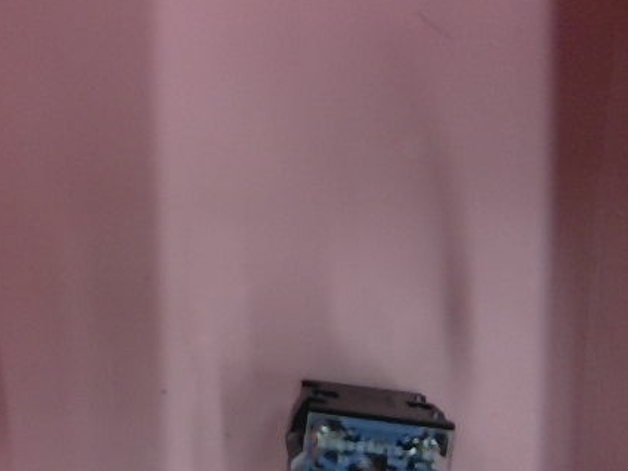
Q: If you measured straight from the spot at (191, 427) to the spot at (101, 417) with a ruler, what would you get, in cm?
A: Approximately 2.4 cm
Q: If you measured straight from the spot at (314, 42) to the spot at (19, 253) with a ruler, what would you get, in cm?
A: Approximately 9.0 cm
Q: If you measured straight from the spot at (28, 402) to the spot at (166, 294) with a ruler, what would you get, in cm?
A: Approximately 4.6 cm
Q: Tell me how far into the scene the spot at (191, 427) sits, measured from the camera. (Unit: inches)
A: Approximately 6.9 in
